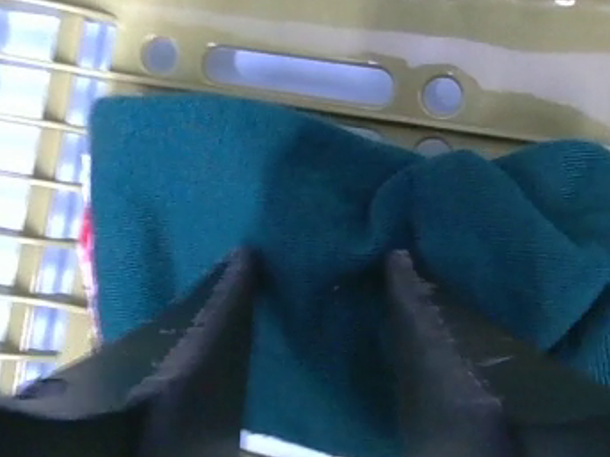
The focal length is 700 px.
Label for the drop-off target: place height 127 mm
Distance of the spot at (456,230) from the lens? I need it in cm.
The distance from the camera to the spot at (456,230) is 14.6 cm.
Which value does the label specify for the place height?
The label specifies a place height of 127 mm.
distance the spot at pixel (162,157) and the spot at pixel (438,40)
I need it in cm.
Between the spot at pixel (162,157) and the spot at pixel (438,40), the distance is 7.1 cm.
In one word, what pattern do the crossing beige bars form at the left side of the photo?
Grid
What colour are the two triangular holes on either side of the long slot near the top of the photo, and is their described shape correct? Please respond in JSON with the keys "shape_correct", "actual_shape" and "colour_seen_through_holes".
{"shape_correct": false, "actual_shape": "round", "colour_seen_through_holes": "pale blue"}
Find the real distance, not the image one, between the spot at pixel (212,203) and the spot at pixel (272,86). I need it in cm.
The spot at pixel (212,203) and the spot at pixel (272,86) sit about 3.9 cm from each other.
Now find how far the spot at (456,230) is from the spot at pixel (139,381). I need it in cm.
The Euclidean distance from the spot at pixel (139,381) to the spot at (456,230) measures 8.2 cm.
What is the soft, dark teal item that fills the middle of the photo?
It is a folded piece of fabric.
